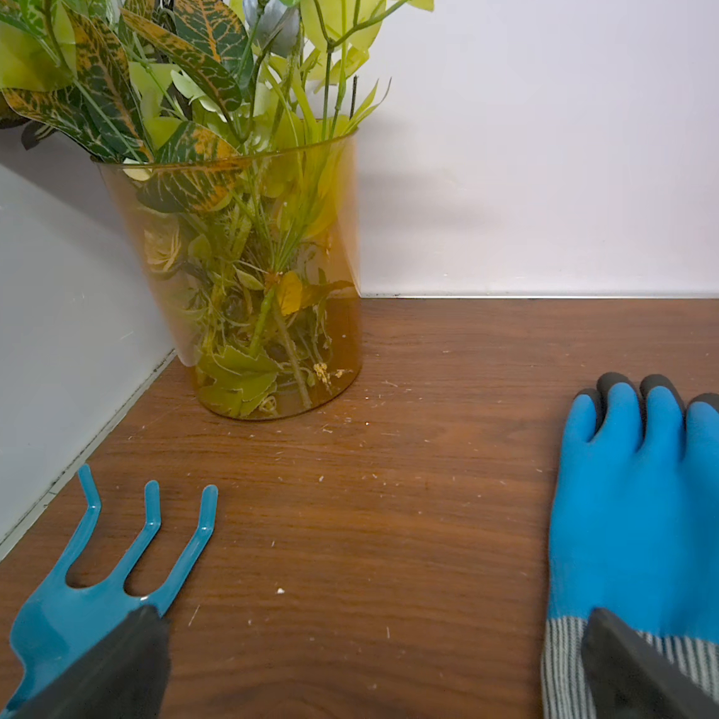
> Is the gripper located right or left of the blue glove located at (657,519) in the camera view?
left
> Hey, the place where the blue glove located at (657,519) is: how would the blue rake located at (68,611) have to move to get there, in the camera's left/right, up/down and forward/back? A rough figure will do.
right: 29 cm, up: 4 cm, forward: 0 cm
